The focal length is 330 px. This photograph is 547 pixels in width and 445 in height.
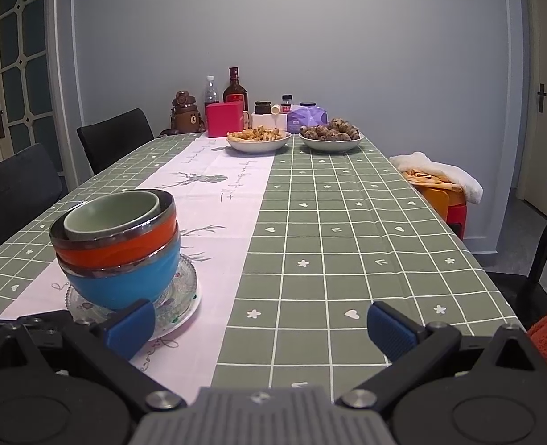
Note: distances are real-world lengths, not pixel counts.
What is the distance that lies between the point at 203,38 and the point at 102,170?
71.5 cm

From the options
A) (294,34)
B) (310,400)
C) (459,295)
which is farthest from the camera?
(294,34)

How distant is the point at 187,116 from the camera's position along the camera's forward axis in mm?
1243

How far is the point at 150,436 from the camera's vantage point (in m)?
0.04

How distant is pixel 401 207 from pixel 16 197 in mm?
843

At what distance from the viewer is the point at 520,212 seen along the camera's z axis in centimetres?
218.7

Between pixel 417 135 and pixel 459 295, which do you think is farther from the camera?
pixel 417 135

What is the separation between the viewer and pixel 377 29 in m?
1.18

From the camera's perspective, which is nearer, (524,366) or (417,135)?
(524,366)

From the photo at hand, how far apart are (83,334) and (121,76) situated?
1538 millimetres

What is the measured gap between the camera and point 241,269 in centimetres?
40.6

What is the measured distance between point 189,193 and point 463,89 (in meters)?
1.30

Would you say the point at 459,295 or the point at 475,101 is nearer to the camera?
the point at 459,295

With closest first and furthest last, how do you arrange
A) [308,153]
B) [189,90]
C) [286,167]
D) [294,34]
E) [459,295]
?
[459,295] → [286,167] → [308,153] → [294,34] → [189,90]

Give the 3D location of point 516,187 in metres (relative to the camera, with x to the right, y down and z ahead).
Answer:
(2.215, -0.320, 2.434)

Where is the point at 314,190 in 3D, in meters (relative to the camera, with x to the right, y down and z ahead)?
(0.080, -0.062, 0.646)

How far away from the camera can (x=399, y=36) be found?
3.866ft

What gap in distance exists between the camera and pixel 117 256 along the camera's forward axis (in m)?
0.25

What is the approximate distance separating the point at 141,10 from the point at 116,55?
234 millimetres

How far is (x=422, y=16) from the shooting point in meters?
1.13

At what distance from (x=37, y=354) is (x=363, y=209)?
0.54 meters

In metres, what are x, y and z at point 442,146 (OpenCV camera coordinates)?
(0.776, -0.346, 1.366)

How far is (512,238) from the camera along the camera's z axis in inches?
71.55
